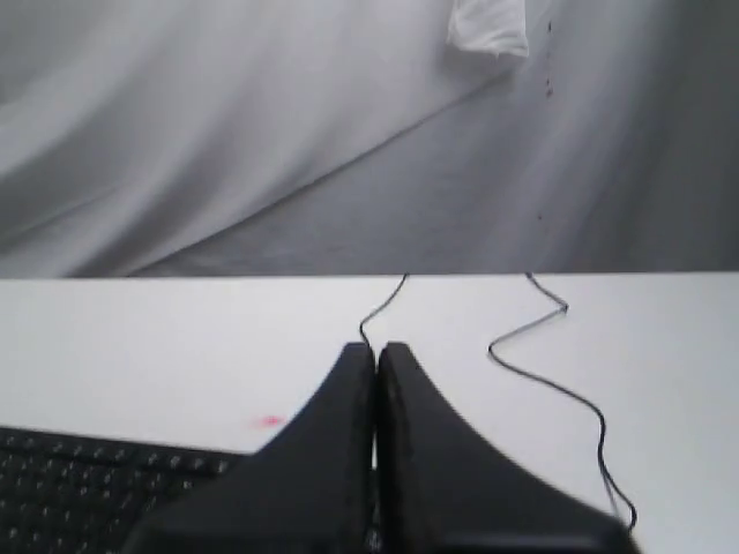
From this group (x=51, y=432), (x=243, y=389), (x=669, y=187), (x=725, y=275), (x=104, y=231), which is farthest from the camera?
(x=104, y=231)

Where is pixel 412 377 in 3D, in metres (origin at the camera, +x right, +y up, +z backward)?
(0.008, -0.022, -0.099)

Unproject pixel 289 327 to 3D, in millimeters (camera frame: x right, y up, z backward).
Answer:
(-89, -82, -634)

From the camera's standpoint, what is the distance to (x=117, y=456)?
42.8 centimetres

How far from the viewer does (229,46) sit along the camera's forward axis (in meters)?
1.158

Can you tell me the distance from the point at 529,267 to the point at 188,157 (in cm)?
79.1

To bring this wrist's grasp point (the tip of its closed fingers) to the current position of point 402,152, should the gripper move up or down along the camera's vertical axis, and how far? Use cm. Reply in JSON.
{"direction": "up", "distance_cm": 24.9}

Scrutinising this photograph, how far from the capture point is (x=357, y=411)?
8.5 cm

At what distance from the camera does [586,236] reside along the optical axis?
1.224 m

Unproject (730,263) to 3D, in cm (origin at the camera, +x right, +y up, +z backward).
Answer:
(74.5, -2.1, -118.4)

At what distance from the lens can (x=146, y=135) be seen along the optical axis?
1.251m

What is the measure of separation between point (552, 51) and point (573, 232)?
1.230 ft

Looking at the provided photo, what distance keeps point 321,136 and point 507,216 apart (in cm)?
43.6

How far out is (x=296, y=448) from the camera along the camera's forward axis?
0.243ft

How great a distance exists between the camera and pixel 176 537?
0.163 feet

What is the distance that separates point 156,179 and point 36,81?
1.027 feet

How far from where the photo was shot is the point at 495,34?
41.98 inches

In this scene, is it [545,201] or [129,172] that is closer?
[545,201]

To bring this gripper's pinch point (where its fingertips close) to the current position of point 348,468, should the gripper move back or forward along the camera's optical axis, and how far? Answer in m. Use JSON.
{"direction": "back", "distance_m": 0.052}

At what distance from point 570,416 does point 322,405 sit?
1.386ft

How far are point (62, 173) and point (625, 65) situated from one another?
1218 mm

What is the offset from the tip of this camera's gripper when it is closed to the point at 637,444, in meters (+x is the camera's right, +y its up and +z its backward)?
(0.198, -0.108, -0.305)

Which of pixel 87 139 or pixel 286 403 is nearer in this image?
pixel 286 403

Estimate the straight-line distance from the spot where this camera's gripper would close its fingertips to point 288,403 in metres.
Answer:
0.402

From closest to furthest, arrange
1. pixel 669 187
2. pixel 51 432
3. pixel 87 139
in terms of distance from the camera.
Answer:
1. pixel 51 432
2. pixel 669 187
3. pixel 87 139

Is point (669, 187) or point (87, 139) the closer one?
point (669, 187)

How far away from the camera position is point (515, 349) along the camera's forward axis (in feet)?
1.830
